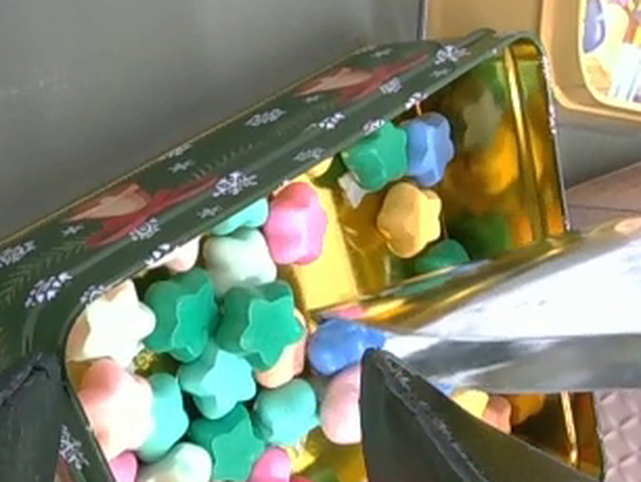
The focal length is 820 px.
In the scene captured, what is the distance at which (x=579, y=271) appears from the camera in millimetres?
214

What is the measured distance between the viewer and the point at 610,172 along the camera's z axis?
39.6 centimetres

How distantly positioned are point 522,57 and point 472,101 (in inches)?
0.83

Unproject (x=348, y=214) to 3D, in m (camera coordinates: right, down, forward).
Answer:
(0.008, -0.008, 0.269)

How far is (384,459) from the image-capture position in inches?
5.10

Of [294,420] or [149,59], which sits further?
[294,420]

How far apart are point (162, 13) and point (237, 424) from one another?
113 mm

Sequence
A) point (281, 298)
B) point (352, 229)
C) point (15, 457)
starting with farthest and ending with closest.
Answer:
point (352, 229) > point (281, 298) > point (15, 457)

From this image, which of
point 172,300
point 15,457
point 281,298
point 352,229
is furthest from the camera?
point 352,229

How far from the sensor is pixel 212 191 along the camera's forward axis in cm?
18.7

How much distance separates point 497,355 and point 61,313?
11.0 cm

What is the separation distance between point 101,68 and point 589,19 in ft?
0.691

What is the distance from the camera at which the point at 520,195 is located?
0.277m

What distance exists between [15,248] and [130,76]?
5.7cm

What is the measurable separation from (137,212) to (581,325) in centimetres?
11.2

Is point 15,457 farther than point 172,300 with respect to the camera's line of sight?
No

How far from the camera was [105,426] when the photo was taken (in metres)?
0.186

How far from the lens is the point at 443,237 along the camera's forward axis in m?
0.291

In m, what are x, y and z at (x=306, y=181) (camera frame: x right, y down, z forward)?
(-0.005, -0.018, 0.253)

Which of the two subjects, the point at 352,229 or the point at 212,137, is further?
the point at 352,229

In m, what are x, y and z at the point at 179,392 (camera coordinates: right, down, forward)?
(-0.039, 0.042, 0.220)

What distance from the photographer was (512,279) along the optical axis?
0.215 metres

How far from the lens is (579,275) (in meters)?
0.214
